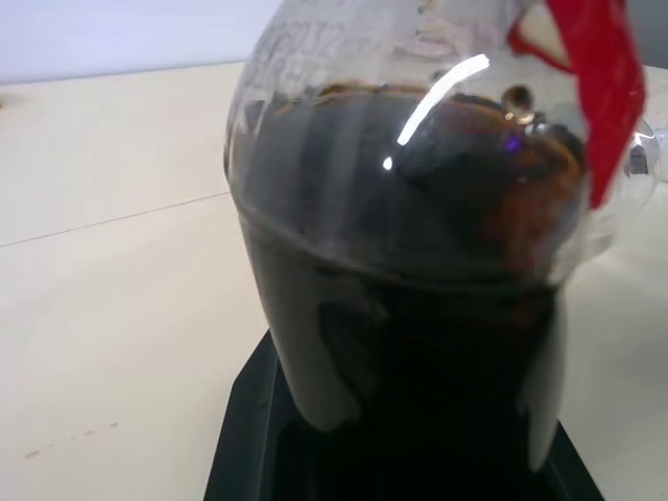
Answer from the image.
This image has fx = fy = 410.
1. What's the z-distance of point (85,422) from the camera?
132 mm
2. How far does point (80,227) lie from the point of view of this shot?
230 mm
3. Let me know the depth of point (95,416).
134 mm
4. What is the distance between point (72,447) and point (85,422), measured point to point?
8 mm
